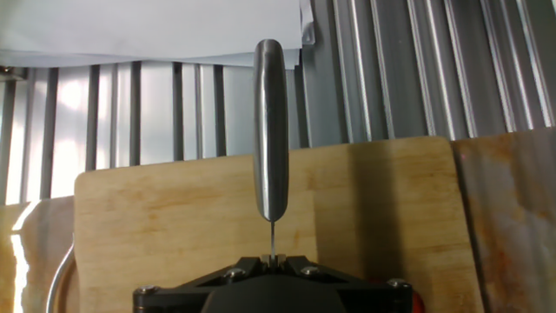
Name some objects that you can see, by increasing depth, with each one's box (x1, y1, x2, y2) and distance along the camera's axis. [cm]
1. wooden cutting board: [75, 137, 483, 313], 34.4 cm
2. white paper sheet: [0, 0, 301, 60], 39.0 cm

